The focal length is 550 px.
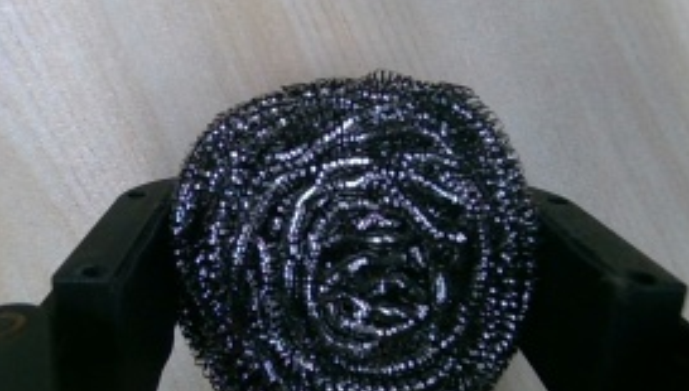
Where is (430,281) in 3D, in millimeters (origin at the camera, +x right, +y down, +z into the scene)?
(10, 10, 67)

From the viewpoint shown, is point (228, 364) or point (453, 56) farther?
point (453, 56)

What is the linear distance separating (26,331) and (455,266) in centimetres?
5.0

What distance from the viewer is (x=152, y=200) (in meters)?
0.083

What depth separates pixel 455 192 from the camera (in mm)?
67

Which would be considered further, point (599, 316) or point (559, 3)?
point (559, 3)

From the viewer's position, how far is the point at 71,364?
2.39 inches

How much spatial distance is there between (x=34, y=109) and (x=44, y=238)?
1.07 inches

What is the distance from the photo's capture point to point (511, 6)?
0.375 feet

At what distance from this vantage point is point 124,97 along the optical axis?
0.109 m

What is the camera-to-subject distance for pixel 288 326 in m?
0.066

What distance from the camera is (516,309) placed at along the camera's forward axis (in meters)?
0.072

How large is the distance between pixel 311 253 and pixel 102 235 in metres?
0.029

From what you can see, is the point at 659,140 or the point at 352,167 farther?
the point at 659,140

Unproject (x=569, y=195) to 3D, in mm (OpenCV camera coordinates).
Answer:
(46, 0, 119)

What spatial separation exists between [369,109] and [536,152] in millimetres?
62

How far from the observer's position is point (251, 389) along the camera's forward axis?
0.069m

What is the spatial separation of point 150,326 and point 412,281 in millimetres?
35

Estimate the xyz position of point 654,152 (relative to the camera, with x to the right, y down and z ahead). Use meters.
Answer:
(0.063, -0.009, 0.120)

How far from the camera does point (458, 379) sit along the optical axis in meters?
0.071
